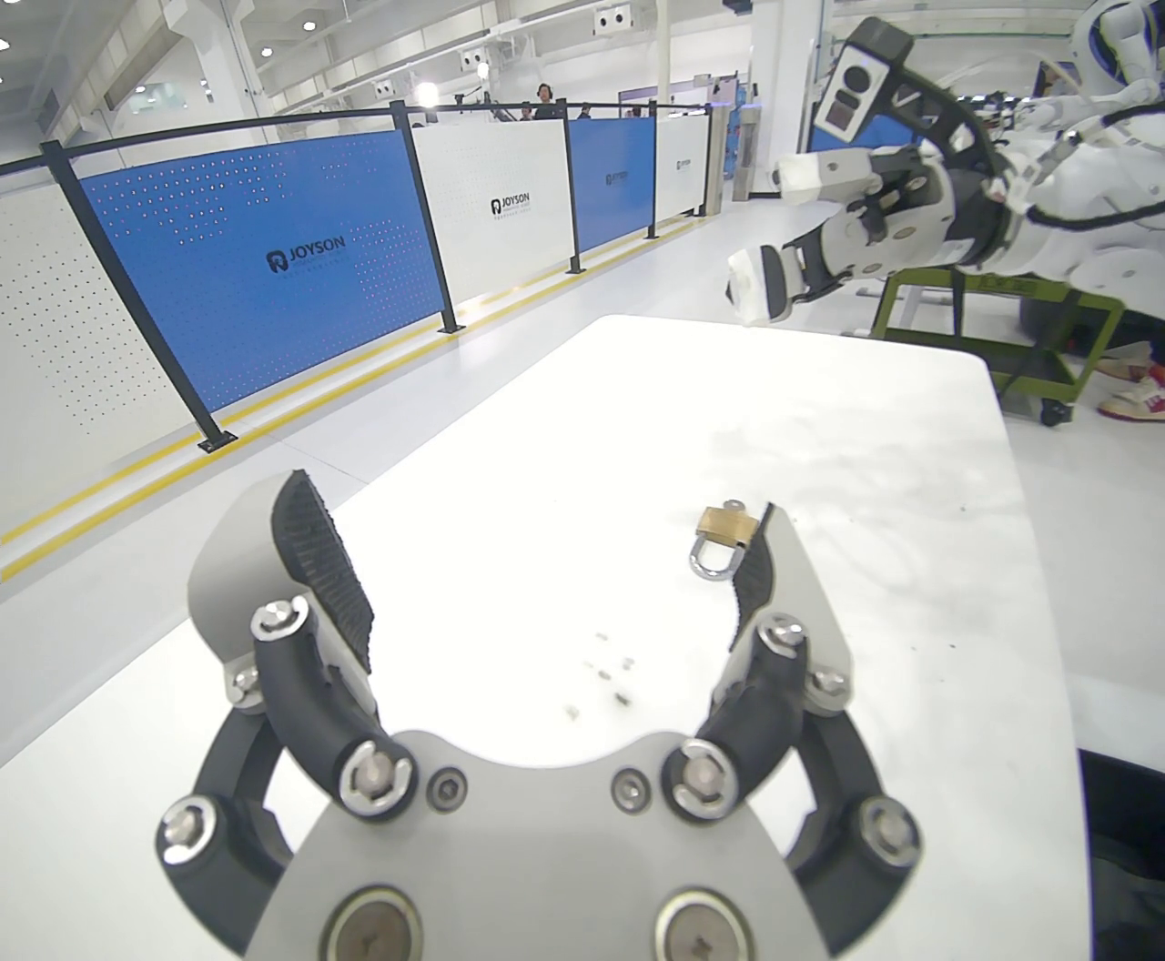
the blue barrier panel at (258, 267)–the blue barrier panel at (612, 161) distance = 298.0 cm
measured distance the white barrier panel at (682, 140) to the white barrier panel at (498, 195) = 258.6 cm
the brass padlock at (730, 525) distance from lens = 36.4 cm
